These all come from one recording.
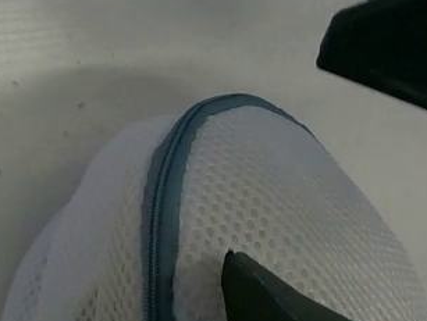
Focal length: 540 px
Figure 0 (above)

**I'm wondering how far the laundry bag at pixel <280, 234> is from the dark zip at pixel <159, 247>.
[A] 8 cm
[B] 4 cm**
B

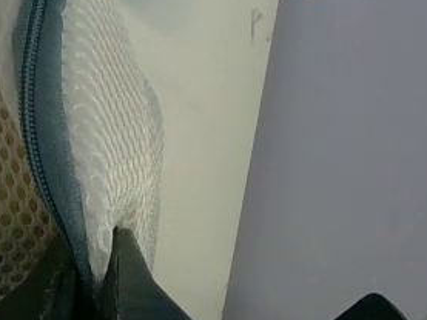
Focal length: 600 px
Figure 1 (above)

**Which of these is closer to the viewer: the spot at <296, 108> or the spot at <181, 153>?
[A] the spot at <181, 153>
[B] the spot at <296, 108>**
A

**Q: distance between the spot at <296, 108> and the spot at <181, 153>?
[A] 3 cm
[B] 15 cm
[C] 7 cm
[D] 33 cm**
D

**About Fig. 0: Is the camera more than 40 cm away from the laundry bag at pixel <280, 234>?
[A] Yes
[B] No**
B

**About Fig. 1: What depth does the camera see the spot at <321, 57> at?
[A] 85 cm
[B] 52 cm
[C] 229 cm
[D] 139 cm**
A

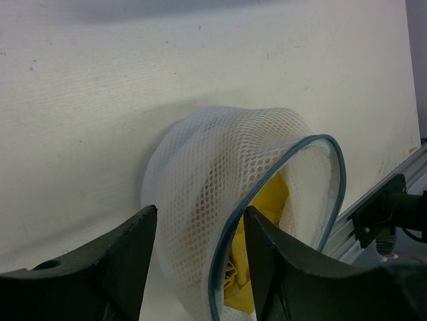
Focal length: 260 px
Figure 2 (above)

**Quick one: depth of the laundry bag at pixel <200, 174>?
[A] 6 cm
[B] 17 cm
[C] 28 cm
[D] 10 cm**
B

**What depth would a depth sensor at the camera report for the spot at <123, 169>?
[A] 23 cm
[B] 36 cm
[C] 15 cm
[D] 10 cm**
A

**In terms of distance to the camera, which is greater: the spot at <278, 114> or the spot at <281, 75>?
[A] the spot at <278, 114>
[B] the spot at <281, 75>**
B

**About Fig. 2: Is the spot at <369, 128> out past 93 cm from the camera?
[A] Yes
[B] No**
B

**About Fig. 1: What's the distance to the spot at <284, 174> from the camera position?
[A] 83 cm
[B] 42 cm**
A

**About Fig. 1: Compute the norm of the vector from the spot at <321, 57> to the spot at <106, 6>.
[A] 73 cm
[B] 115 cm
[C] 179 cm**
A

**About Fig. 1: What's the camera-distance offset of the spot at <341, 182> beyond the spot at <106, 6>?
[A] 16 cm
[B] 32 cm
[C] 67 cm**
C

